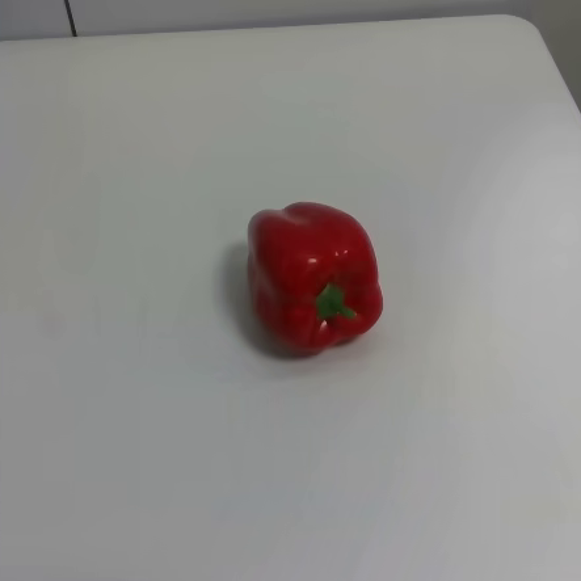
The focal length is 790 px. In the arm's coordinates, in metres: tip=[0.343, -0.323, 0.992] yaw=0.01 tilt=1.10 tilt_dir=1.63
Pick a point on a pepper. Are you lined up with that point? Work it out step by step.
Pepper: at (312, 278)
Going straight down, the gripper lands: below the image
Gap right in the image ≈ -0.011 m
Gap up in the image ≈ 0.227 m
Image right, in the arm's axes = (cos(yaw), sin(yaw)) = (cos(0.01), sin(0.01)) = (1.000, 0.010)
Image up, in the arm's axes = (-sin(yaw), cos(yaw)) = (-0.010, 1.000)
Move = gap right × image right + gap up × image up = -0.011 × (1.000, 0.010) + 0.227 × (-0.010, 1.000) = (-0.013, 0.227) m
Goal = tip + move = (0.343, -0.323) + (-0.013, 0.227) = (0.330, -0.096) m
Length of the move = √((-0.013)² + 0.227²) = 0.227 m
Lined up (within 0.02 m)? 0.227 ≥ 0.02, so no
